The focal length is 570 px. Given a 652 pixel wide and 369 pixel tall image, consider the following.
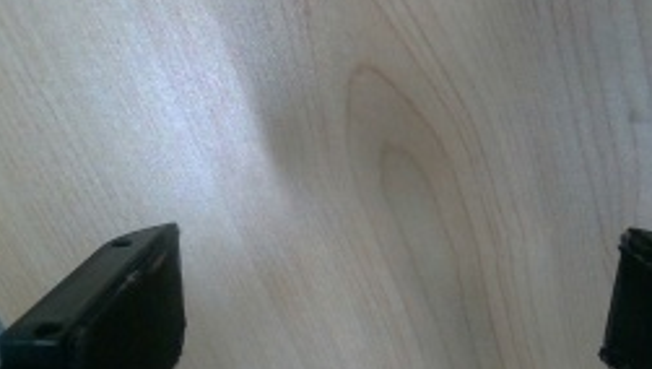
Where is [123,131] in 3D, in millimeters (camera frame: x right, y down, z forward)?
(-52, -13, 149)

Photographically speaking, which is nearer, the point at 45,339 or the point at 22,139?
the point at 45,339

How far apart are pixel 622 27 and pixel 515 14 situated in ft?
0.09

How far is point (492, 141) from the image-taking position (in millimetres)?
145

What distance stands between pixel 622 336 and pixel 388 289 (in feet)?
0.22

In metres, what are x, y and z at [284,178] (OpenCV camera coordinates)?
(-0.011, -0.001, 0.150)

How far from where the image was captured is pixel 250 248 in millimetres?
155

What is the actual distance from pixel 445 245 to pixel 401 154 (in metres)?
0.03

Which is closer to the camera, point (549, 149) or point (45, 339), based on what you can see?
point (45, 339)

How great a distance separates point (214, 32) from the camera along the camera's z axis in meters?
0.14

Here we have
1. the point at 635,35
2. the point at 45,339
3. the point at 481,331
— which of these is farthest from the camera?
the point at 481,331

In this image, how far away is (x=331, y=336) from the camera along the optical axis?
16.1 centimetres

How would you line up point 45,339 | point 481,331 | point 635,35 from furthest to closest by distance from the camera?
point 481,331, point 635,35, point 45,339

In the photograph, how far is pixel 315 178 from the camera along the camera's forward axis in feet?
0.49

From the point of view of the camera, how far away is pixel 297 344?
162mm

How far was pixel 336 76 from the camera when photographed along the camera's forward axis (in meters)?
0.14

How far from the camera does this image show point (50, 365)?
6.3 cm

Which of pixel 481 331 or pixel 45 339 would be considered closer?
pixel 45 339

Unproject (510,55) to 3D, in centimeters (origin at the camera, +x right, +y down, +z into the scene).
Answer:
(4.5, -3.1, 14.0)

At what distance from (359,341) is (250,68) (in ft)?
0.27

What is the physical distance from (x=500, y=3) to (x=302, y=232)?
75 mm

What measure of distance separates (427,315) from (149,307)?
0.305 ft

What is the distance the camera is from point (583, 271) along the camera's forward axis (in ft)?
0.50
